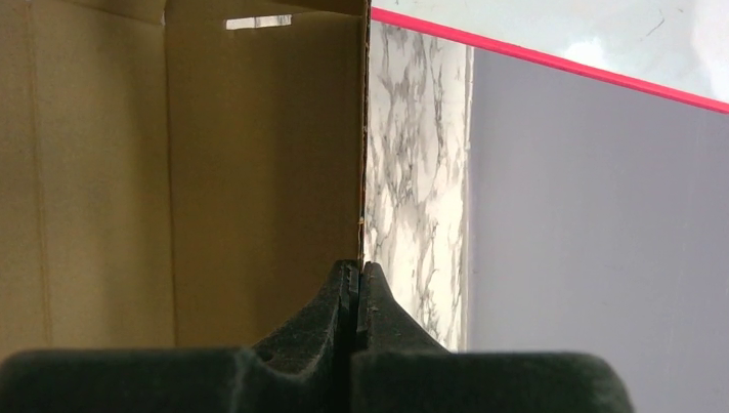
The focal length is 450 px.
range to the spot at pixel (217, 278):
19.5 cm
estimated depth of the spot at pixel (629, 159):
47.0 cm
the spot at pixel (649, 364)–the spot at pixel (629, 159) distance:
23.8 cm
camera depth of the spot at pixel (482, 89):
54.8 cm
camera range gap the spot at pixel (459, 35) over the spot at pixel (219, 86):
7.3 cm
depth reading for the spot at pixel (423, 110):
42.9 cm
